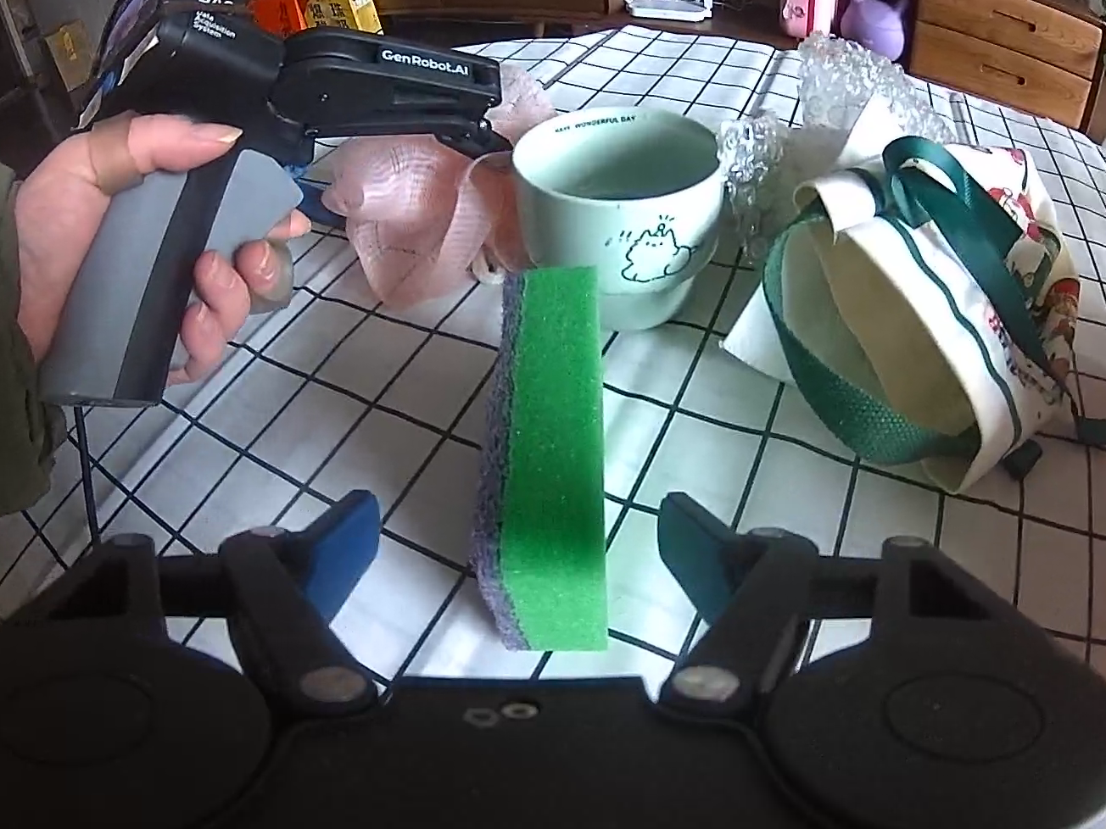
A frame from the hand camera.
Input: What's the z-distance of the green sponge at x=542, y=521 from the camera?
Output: approximately 14.1 cm
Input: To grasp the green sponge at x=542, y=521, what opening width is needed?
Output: approximately 3.0 cm
